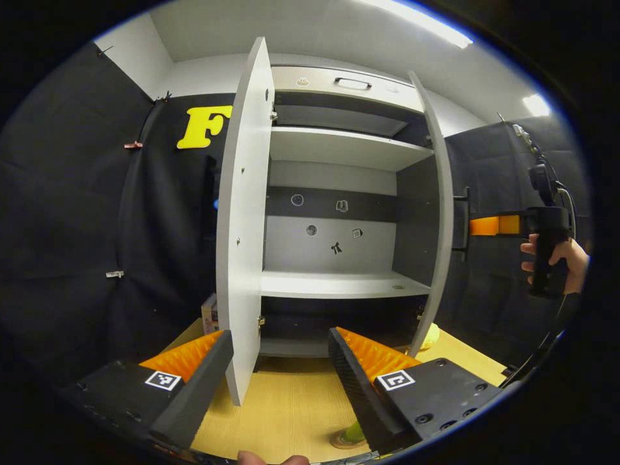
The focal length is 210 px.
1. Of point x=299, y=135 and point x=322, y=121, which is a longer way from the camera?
point x=322, y=121
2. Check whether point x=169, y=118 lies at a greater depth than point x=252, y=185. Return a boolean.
true
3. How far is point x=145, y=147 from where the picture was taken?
27.1 in
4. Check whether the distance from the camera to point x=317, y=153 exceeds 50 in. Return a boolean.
false
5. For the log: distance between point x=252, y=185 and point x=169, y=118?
39.0 in
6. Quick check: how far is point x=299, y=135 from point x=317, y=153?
5.7 in
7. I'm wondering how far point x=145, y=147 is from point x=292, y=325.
43.7 in
